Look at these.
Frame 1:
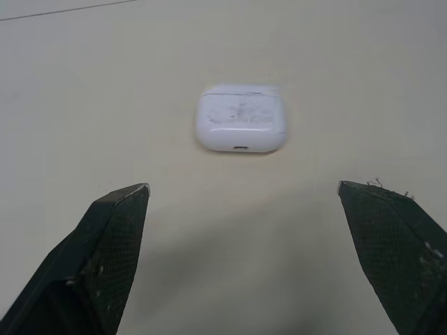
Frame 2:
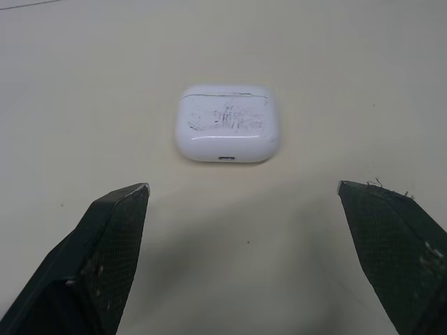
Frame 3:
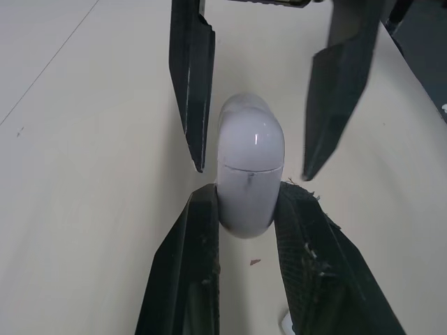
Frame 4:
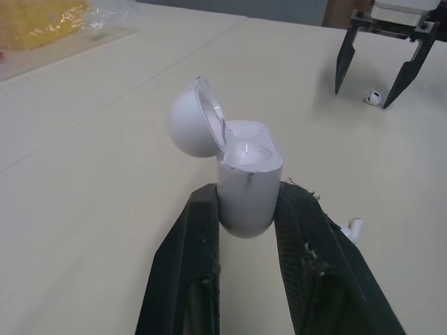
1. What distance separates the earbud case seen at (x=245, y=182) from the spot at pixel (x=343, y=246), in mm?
30 mm
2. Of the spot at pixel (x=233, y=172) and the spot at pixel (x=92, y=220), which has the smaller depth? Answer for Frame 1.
the spot at pixel (x=92, y=220)
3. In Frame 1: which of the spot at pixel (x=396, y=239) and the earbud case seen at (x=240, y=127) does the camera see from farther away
the earbud case seen at (x=240, y=127)
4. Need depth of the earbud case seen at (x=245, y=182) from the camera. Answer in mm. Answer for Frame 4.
77 mm
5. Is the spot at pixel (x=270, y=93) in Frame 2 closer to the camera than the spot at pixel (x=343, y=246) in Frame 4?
no
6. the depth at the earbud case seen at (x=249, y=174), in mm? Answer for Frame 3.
75 mm
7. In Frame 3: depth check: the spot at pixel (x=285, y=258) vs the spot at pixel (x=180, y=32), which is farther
the spot at pixel (x=180, y=32)
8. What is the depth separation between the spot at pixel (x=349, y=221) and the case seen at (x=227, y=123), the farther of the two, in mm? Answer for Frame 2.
31 mm
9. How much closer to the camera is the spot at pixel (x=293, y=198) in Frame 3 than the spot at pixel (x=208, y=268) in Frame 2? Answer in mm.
28 mm
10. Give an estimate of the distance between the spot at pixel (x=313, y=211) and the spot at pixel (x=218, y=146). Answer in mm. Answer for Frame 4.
32 mm
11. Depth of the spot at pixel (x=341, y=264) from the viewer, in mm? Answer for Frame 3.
61 mm
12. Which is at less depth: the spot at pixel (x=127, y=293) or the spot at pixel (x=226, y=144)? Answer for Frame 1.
the spot at pixel (x=127, y=293)
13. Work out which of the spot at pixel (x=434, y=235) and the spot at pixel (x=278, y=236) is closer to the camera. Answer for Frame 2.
the spot at pixel (x=434, y=235)
